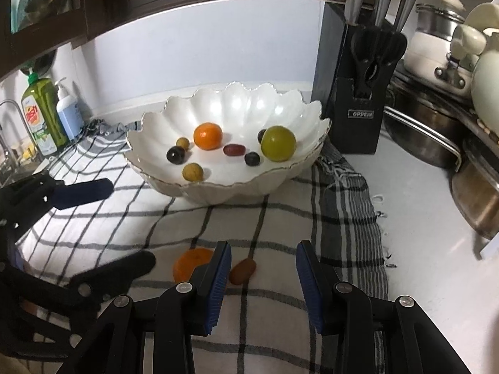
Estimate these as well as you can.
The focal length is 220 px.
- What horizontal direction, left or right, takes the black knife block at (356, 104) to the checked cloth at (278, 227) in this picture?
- left
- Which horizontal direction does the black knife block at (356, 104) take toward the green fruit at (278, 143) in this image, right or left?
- left
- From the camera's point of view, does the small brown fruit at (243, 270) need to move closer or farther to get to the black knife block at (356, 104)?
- farther
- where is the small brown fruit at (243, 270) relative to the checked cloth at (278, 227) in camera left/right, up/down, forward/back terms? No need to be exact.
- 3 centimeters to the left, 3 centimeters down, 5 centimeters back
